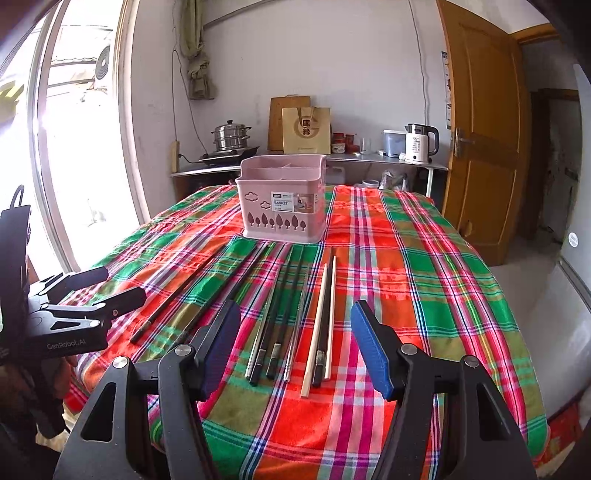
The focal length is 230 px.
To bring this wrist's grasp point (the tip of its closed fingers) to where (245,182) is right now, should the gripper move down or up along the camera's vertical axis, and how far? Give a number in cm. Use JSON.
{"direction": "up", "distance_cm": 14.8}

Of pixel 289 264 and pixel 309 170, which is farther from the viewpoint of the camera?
pixel 309 170

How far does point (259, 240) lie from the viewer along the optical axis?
41.1cm

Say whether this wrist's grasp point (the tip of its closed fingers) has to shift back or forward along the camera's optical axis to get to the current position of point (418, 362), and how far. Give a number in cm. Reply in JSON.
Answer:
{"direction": "back", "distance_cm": 6.4}

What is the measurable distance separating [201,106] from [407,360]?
7.036 ft

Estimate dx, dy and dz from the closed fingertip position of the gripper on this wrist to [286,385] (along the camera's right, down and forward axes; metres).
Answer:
(-0.007, 0.084, 0.044)

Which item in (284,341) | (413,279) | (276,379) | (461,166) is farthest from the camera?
(461,166)

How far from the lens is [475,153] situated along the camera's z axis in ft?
3.215

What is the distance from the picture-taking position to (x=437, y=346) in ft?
0.611

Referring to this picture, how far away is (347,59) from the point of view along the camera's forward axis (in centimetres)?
122.4

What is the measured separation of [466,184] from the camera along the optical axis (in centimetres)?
110.0

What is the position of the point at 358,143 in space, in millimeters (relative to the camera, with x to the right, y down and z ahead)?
(483, -784, 1533)

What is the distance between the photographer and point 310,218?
0.372 meters

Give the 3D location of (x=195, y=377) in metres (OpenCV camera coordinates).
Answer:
(-0.033, 0.044, 0.063)

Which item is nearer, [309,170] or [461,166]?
[309,170]

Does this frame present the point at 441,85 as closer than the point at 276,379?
No

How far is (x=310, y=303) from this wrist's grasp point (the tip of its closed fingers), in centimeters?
14.0

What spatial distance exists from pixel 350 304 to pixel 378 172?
1578 millimetres

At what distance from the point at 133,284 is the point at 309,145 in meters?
1.364

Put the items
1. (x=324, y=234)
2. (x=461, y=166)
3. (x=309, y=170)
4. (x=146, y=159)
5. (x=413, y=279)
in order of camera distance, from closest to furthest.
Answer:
(x=413, y=279) → (x=309, y=170) → (x=324, y=234) → (x=461, y=166) → (x=146, y=159)

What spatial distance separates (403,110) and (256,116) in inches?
45.58

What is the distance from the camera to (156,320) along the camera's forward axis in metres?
0.240

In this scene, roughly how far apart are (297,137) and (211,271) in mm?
1300

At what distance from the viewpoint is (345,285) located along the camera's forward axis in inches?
11.27

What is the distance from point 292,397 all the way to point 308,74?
6.141 feet

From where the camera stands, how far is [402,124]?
4.541ft

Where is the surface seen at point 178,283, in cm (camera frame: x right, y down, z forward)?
(-17.3, 5.3, 30.8)
